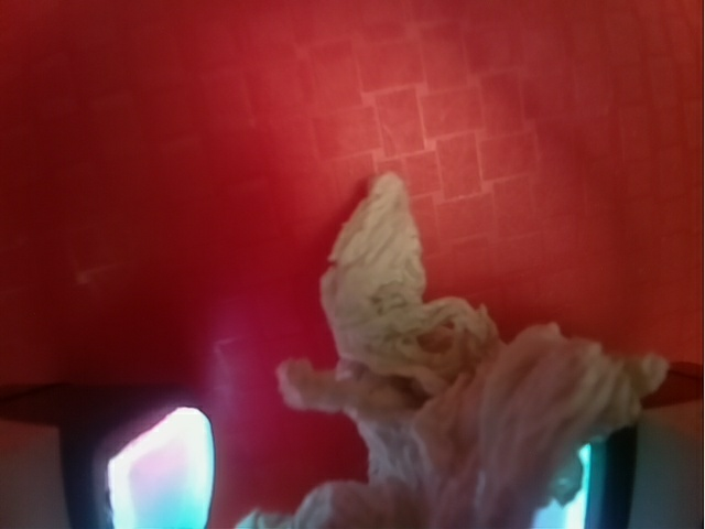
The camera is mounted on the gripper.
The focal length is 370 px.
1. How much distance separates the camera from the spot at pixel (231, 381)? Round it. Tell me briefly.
Maybe 3 in.
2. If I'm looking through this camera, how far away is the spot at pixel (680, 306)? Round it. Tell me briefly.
Close to 3 in.
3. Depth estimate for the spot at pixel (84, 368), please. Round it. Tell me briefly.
Somewhere near 3 in.
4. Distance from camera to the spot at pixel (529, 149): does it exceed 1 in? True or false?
true
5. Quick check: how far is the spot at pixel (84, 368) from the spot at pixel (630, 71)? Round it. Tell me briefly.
Best guess: 5 in.
